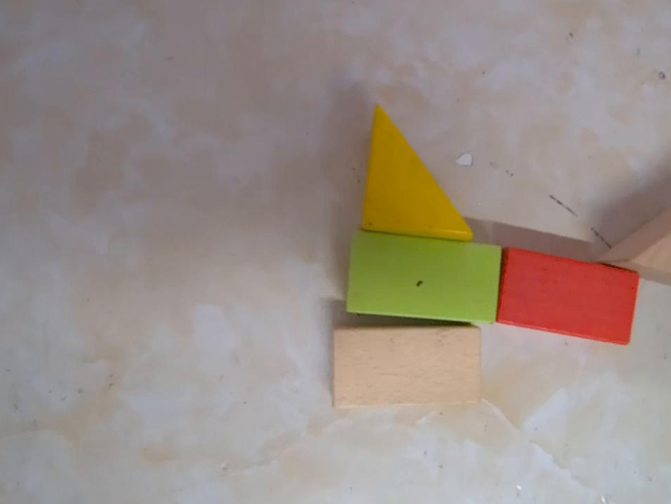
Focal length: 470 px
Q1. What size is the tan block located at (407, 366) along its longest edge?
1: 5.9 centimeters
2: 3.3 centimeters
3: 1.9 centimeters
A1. 1

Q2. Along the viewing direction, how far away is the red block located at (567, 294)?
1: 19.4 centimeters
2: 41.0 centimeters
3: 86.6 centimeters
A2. 1

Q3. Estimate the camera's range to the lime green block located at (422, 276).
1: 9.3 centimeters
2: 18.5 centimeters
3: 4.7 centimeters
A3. 2

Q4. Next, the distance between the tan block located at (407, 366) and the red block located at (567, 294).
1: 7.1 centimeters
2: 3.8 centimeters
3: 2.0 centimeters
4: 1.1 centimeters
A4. 1

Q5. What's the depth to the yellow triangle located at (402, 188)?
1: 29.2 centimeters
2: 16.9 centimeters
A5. 2

